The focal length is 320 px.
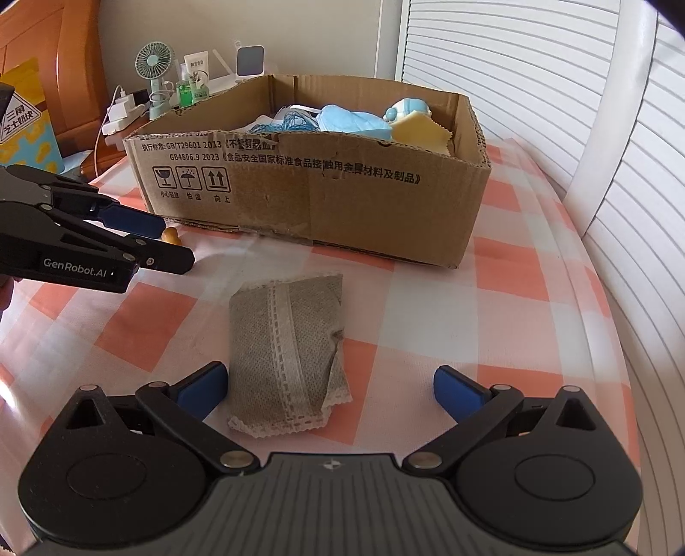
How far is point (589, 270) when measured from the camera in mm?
205

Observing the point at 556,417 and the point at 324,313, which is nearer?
the point at 556,417

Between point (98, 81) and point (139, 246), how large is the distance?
828mm

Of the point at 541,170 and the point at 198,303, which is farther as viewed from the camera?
the point at 541,170

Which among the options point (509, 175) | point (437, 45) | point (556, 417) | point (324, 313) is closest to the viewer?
point (556, 417)

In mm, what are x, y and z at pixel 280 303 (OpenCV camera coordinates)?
(-25, 5, 160)

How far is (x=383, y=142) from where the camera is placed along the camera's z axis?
0.147 metres

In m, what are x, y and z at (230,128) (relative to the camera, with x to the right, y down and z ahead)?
(-0.113, -0.184, 0.310)

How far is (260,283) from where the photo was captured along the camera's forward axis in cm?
19.1

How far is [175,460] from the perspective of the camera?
0.052 metres

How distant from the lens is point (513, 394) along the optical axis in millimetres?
80

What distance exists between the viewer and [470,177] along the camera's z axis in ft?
0.477

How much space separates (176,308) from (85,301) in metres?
0.084

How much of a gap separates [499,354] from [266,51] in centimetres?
97.8

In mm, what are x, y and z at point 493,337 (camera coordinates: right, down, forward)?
(93, 25, 165)

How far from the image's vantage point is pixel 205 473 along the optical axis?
0.050 metres

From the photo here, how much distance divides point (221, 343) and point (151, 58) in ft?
2.611

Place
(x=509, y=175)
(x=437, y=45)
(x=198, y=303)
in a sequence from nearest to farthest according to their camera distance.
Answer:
(x=198, y=303) → (x=509, y=175) → (x=437, y=45)

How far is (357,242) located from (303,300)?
62mm

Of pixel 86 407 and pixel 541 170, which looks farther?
pixel 541 170

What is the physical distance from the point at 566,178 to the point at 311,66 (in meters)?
0.800

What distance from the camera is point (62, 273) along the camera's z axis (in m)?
0.104

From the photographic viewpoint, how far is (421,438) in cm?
13.0
